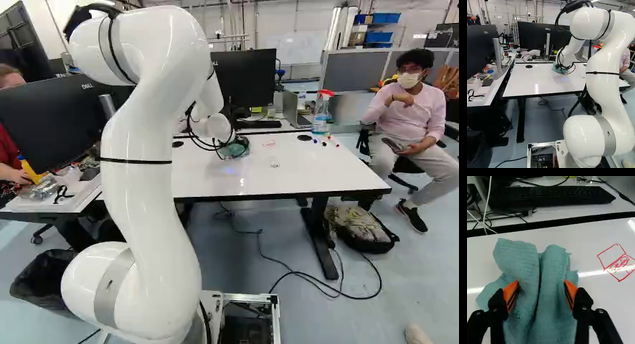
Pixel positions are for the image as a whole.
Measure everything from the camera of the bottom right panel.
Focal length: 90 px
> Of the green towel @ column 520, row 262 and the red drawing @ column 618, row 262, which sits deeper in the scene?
The red drawing.
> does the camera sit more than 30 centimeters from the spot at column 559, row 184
Yes.
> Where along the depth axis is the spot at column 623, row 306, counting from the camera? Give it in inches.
About 7.5 inches.
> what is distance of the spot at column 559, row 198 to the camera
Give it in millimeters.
About 335 millimeters.
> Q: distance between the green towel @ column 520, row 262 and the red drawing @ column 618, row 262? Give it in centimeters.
About 23.8 centimeters.
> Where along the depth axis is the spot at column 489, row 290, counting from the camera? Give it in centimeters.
About 15.9 centimeters.
